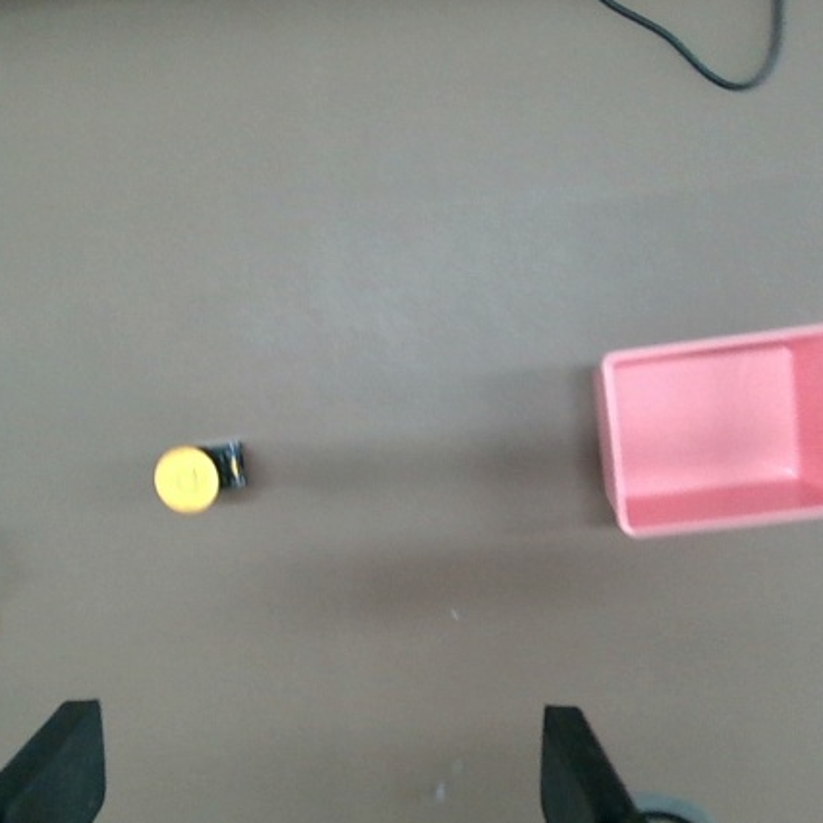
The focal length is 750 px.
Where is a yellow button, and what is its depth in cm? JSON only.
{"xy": [188, 480], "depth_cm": 45.5}
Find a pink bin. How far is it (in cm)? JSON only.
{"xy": [729, 431], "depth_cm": 49.9}
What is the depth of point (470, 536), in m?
0.522
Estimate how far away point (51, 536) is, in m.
0.546
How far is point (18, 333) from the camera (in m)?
0.531
